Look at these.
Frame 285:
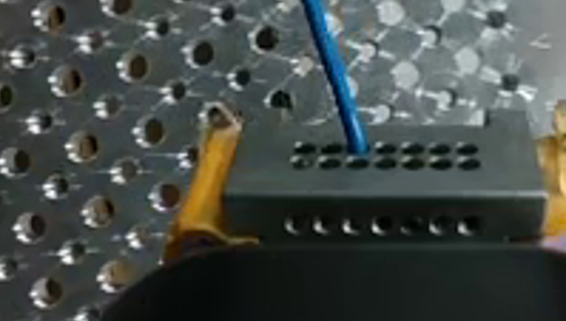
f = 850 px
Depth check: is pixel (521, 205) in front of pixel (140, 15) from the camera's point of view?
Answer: Yes.
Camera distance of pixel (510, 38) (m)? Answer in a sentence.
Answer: The depth is 0.259 m.
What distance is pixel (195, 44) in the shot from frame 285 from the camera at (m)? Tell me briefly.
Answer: Looks like 0.264 m.
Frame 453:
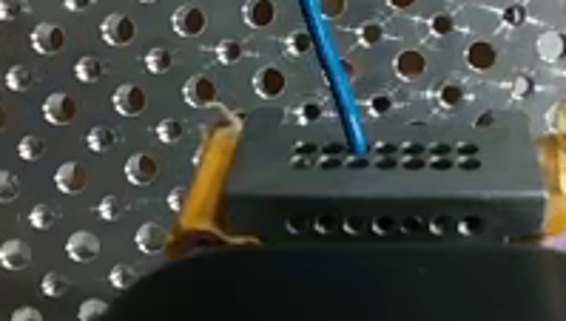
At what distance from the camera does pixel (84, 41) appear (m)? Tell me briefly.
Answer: Estimated at 0.248 m.
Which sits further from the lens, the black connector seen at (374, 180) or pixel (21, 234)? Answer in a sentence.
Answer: Pixel (21, 234) is the farther one.
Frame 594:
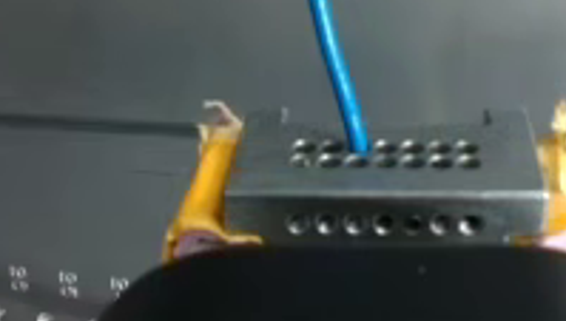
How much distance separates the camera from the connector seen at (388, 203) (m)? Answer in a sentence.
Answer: The camera is 0.110 m from the connector seen at (388, 203).
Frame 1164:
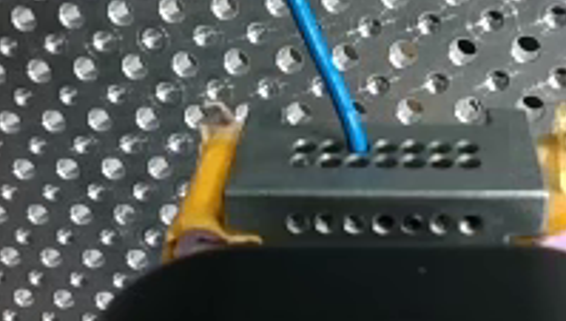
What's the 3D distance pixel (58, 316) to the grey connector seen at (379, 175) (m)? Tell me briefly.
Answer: Around 0.289 m.
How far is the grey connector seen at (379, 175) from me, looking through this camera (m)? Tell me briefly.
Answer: Maybe 0.116 m.
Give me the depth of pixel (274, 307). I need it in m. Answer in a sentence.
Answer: It's roughly 0.082 m from the lens.
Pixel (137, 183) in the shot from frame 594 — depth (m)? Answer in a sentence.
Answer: It's about 0.280 m away.
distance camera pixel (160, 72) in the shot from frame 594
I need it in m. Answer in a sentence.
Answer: I'd say 0.266 m.
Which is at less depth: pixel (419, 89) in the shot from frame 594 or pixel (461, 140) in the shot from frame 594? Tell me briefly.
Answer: Going with pixel (461, 140) in the shot from frame 594.
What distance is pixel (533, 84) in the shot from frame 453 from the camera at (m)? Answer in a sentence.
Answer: Pixel (533, 84) in the shot from frame 453 sits about 0.231 m away.
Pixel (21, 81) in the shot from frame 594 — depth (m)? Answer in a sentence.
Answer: The camera is 0.288 m from pixel (21, 81) in the shot from frame 594.
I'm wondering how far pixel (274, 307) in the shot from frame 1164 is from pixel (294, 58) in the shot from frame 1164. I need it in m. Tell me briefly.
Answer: Approximately 0.212 m.
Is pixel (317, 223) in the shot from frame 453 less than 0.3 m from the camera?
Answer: Yes.
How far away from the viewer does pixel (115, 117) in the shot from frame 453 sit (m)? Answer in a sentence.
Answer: The depth is 0.250 m.
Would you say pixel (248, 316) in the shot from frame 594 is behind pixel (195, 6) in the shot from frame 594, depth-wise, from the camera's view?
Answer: No.
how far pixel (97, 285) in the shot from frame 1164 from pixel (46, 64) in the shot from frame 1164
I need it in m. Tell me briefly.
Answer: approx 0.095 m
